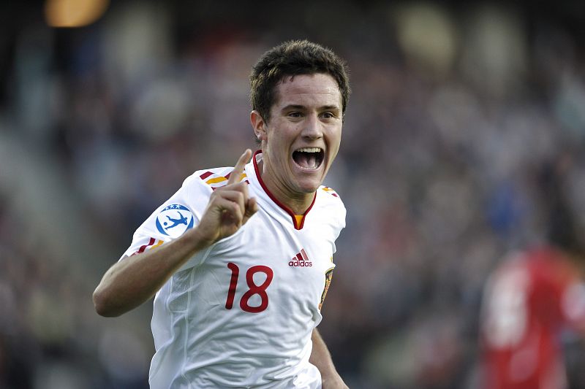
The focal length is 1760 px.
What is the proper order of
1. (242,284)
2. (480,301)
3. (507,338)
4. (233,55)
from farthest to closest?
(233,55)
(480,301)
(507,338)
(242,284)

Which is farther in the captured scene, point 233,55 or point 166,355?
point 233,55

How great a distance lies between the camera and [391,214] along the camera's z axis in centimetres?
2623

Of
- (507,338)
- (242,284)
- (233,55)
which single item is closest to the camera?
(242,284)

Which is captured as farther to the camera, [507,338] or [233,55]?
[233,55]

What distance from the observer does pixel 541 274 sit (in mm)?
16672

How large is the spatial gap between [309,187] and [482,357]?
535 inches

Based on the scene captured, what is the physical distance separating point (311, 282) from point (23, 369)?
39.4 ft

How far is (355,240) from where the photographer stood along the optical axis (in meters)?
25.0

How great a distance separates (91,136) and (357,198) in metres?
4.07

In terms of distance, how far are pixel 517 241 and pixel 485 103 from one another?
546 centimetres

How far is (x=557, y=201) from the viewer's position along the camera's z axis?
2820 cm

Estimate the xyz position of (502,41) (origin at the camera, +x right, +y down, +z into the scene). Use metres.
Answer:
(4.13, -3.03, 34.69)

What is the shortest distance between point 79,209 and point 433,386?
6143 mm

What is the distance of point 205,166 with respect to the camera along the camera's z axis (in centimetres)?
2578

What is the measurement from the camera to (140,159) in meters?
25.7

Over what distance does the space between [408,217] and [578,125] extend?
6.19 meters

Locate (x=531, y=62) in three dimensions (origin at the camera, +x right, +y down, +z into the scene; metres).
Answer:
(4.68, -2.59, 34.37)

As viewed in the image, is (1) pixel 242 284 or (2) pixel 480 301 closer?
(1) pixel 242 284

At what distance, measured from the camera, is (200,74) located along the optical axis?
1137 inches

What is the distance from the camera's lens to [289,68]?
8.16 metres

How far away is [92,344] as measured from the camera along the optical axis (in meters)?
21.7

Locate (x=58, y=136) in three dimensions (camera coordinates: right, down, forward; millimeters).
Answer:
(-3547, -888, 26703)
